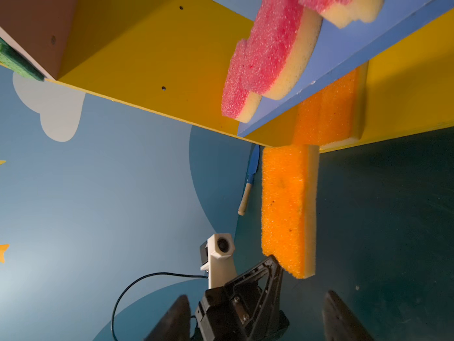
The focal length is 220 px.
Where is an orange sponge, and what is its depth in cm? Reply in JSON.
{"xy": [292, 161], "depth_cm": 20.9}
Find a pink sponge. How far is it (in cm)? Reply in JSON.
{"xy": [285, 30], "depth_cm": 18.1}
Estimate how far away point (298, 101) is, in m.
0.22
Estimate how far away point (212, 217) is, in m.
0.77
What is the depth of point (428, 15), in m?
0.11
